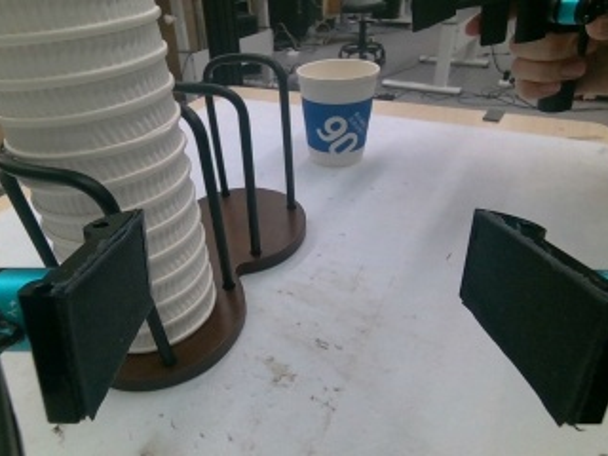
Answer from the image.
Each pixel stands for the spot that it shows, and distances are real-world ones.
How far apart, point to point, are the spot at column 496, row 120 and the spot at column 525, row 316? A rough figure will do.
Approximately 553 mm
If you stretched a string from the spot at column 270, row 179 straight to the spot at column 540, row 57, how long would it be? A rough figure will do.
Approximately 240 mm
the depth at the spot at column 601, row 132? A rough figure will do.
Approximately 504 mm
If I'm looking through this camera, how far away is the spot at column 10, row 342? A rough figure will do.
Approximately 69 mm
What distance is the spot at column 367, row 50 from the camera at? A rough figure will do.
Approximately 3242 mm
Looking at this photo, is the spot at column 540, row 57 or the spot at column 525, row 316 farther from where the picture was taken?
The spot at column 540, row 57
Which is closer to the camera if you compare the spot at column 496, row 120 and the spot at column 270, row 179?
The spot at column 270, row 179
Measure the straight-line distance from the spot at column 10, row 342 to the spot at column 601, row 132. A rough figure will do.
Approximately 601 mm
